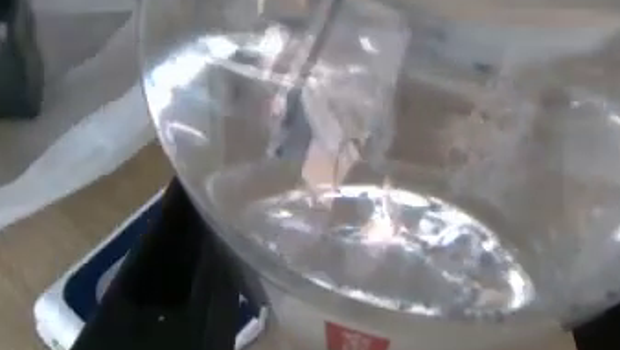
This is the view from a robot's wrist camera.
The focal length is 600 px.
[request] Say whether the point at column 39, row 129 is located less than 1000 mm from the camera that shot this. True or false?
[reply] True
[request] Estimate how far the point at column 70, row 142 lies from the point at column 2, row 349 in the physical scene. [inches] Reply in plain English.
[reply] The point at column 70, row 142 lies at a distance from the point at column 2, row 349 of about 4.8 in.
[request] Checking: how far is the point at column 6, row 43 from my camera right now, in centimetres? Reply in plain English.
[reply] From the viewpoint of this photo, the point at column 6, row 43 is 34.9 cm away.
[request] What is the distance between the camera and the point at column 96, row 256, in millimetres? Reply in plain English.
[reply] From the viewpoint of this photo, the point at column 96, row 256 is 326 mm away.
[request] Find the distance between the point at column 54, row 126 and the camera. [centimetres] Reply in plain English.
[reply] From where the picture was taken, the point at column 54, row 126 is about 41.4 cm away.
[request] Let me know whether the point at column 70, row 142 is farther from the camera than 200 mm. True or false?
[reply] True
